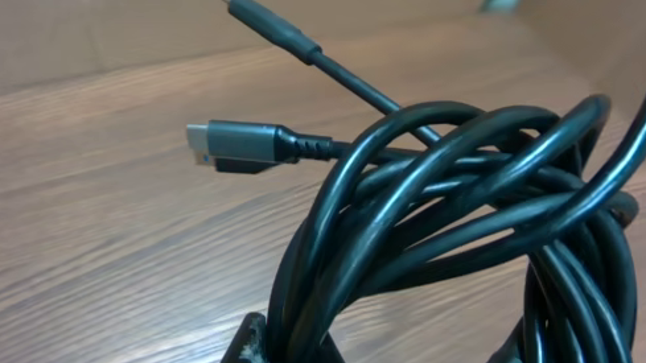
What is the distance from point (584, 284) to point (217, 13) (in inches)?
22.63

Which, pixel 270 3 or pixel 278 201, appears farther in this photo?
pixel 270 3

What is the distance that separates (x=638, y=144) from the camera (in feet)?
0.28

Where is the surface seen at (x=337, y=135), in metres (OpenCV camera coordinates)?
(0.018, -0.061, 0.573)

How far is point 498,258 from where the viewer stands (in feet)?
0.30

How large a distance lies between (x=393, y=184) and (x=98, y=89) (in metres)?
0.56

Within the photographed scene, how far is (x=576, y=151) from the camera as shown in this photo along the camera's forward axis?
9.9 cm

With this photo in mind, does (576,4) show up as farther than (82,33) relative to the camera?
Yes

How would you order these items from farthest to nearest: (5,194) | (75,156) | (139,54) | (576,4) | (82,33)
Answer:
1. (576,4)
2. (139,54)
3. (82,33)
4. (75,156)
5. (5,194)

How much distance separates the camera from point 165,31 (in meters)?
0.56

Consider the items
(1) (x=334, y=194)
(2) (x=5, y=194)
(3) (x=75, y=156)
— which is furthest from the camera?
(3) (x=75, y=156)

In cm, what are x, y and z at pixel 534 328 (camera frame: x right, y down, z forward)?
(5.1, 3.6, 10.7)

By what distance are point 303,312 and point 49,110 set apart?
0.55 m

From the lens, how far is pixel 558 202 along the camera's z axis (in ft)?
0.30

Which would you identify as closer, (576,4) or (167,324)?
(167,324)

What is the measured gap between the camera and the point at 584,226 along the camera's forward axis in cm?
10.0

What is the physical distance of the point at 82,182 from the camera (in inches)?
18.09

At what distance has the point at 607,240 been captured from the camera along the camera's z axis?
0.10 meters

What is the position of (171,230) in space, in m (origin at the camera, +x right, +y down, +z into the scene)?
(-0.163, 0.052, 0.448)

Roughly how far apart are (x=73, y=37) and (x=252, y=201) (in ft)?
0.99

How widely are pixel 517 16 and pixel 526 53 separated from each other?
11.3 centimetres

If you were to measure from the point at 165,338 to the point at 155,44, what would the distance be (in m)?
0.39

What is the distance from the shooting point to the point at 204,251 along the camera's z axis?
1.447 ft
